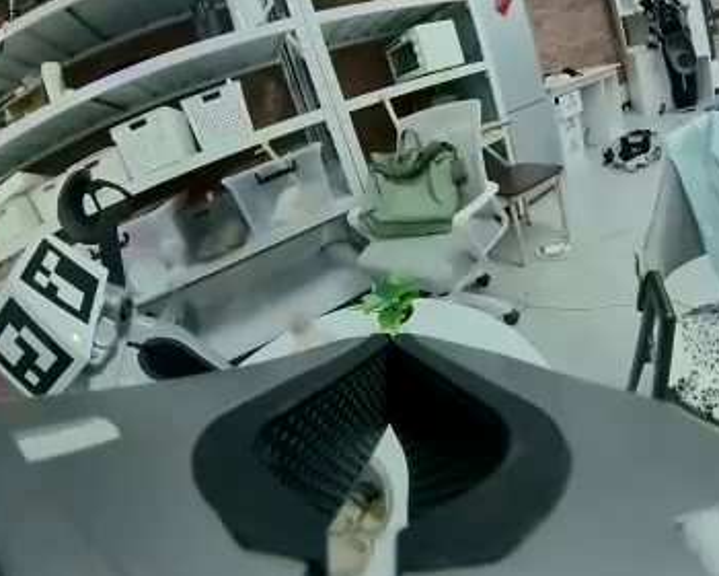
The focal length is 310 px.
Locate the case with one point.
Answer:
(350, 513)

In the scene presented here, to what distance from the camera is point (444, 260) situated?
97.9 centimetres

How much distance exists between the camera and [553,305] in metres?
1.171

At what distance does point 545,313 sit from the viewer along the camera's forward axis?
116.1cm

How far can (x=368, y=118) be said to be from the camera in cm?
178.3

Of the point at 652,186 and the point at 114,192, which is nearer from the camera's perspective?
the point at 114,192

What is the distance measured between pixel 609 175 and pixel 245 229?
235.3 cm

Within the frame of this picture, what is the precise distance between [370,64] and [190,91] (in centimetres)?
112.5

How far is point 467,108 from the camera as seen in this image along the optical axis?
96.0cm

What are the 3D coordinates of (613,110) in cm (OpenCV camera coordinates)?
(229.0, -144.2, 191.7)

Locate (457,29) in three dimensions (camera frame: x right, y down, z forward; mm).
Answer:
(549, -1458, 1316)

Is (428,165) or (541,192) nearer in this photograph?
(428,165)

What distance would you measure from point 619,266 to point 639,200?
2.182ft

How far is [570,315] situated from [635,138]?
187.5cm

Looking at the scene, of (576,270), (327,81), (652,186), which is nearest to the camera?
(327,81)

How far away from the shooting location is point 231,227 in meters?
1.280

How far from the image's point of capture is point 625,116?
2456 mm

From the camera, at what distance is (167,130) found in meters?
1.000
